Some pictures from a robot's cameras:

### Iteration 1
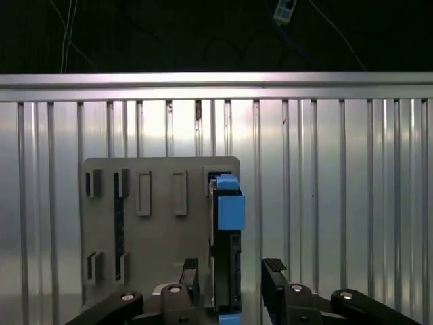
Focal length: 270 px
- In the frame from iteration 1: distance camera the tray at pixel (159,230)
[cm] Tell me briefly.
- 35.5 centimeters.

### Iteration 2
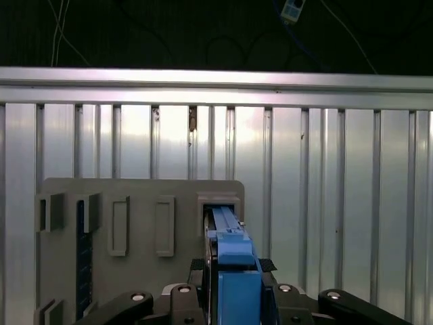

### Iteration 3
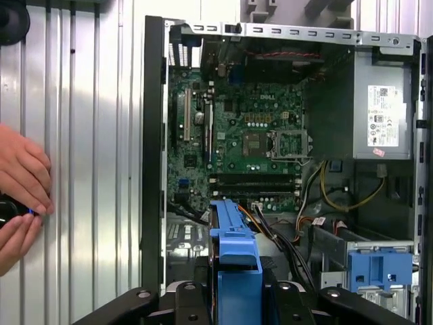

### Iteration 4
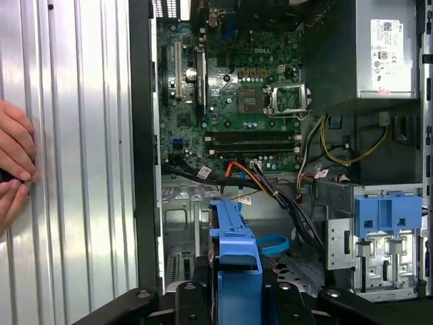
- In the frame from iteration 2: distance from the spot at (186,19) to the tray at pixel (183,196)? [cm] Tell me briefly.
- Around 105.7 centimeters, point to point.

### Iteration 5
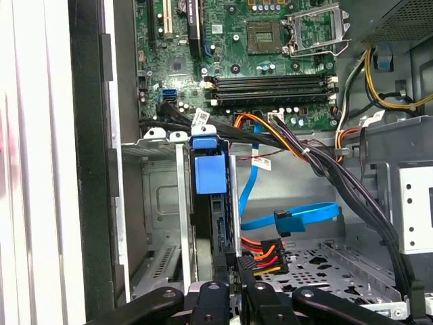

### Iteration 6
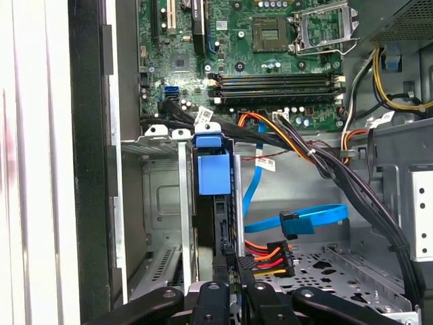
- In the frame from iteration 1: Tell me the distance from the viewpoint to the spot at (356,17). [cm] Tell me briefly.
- The spot at (356,17) sits about 120.4 centimeters away.
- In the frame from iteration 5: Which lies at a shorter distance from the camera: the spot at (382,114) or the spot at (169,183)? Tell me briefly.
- The closer one is the spot at (382,114).
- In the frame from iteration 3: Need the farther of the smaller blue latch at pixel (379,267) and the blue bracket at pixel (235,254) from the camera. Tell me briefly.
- The smaller blue latch.
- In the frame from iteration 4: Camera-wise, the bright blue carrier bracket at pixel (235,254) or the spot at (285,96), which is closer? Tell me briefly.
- Going with the bright blue carrier bracket at pixel (235,254).
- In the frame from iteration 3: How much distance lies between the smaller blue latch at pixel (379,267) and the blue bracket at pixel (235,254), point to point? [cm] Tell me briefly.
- Approximately 29.2 centimeters.
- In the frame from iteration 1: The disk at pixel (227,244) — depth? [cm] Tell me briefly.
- The depth is 21.2 centimeters.
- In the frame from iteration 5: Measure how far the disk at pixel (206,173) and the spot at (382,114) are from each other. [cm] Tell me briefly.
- Somewhere around 18.9 centimeters.
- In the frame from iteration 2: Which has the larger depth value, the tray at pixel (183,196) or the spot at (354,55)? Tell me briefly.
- the spot at (354,55)
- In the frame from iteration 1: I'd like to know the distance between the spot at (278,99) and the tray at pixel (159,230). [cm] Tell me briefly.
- 24.2 centimeters
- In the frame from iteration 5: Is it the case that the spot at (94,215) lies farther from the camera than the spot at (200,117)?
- nope
